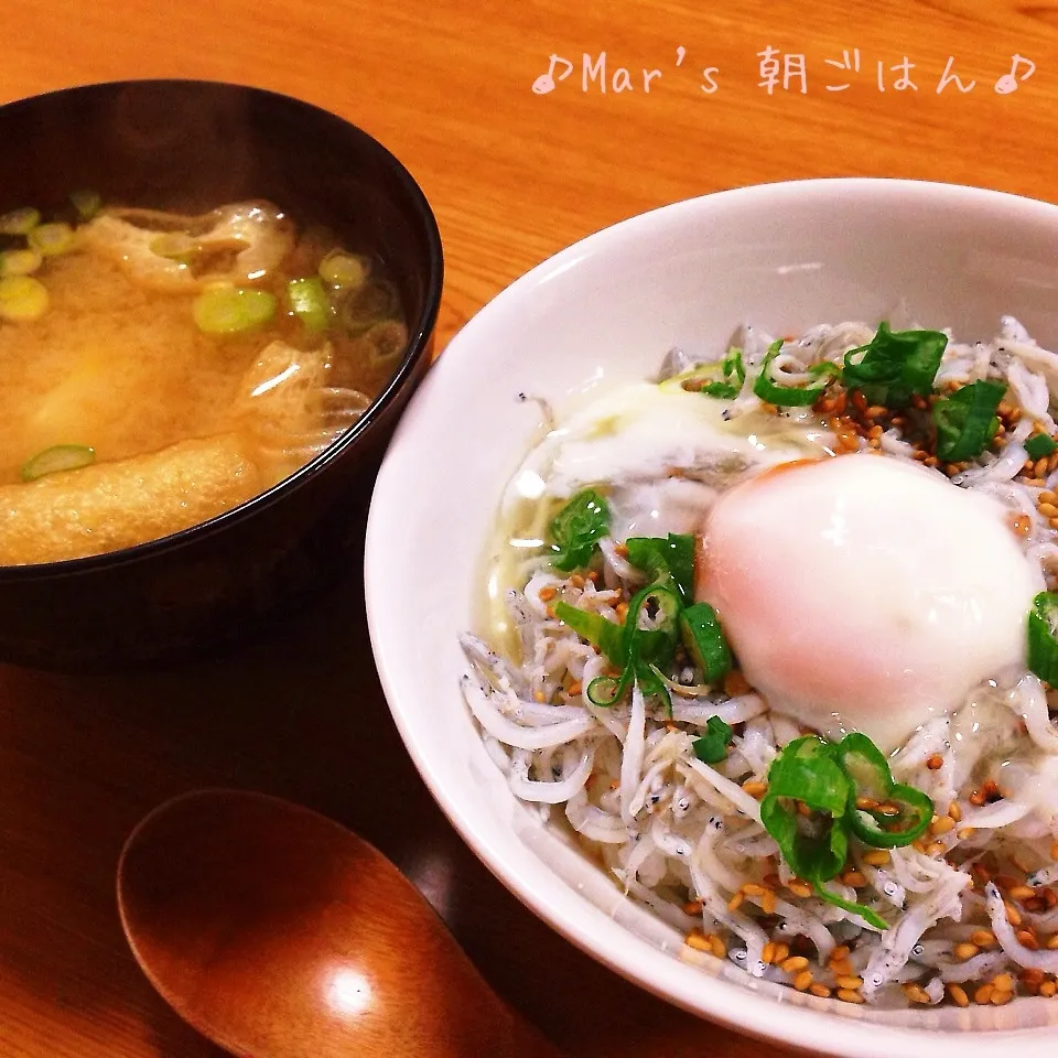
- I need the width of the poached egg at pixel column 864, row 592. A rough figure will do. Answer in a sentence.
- I'd say 0.05 meters.
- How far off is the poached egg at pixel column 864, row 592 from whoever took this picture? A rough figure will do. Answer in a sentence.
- The poached egg at pixel column 864, row 592 sits about 0.22 meters away.
